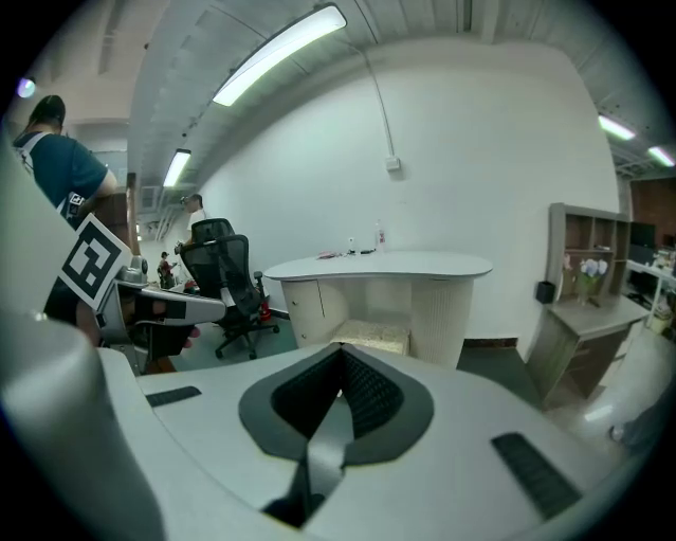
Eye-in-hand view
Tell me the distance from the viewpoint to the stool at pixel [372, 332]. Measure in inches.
28.8 inches
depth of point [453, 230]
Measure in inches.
32.4 inches
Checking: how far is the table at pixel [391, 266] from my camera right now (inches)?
26.8 inches
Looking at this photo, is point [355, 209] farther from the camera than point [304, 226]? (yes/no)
no
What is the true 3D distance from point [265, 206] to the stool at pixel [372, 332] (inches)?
58.5 inches
